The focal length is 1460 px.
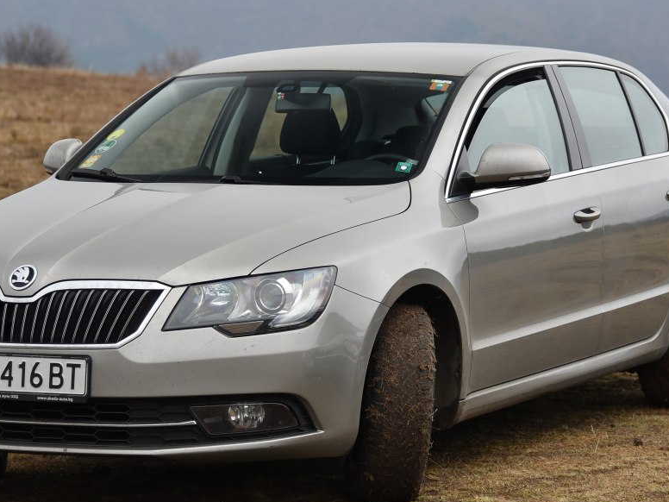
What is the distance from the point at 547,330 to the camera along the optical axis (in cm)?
617

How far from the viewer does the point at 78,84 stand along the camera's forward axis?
42.4 m

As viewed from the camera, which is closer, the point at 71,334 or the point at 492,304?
the point at 71,334

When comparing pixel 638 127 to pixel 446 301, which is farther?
pixel 638 127

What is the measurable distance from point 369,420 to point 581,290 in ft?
5.27

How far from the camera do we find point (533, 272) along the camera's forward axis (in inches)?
237

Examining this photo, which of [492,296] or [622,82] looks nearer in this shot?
[492,296]

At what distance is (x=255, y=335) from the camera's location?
4.84 meters

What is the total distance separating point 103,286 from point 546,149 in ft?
7.74

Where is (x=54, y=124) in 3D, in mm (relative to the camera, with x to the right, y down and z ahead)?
(-6177, -2793, 32274)

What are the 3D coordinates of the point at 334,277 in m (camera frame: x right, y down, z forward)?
(0.00, 0.09, 4.98)

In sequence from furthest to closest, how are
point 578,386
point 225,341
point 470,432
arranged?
point 578,386 > point 470,432 > point 225,341

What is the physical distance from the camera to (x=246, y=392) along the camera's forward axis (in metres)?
4.83

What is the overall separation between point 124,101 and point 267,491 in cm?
3369

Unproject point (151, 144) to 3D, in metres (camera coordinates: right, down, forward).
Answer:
(-0.80, -0.47, 6.37)

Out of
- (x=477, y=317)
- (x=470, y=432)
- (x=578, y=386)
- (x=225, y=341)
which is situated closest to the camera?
(x=225, y=341)

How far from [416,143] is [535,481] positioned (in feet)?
4.68

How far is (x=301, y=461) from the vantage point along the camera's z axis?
16.8 ft

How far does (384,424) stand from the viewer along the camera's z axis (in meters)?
5.17

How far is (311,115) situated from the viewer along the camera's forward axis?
6176 millimetres

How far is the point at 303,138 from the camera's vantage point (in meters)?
6.13

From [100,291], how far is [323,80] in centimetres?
180

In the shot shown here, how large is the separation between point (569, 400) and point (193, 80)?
8.72ft
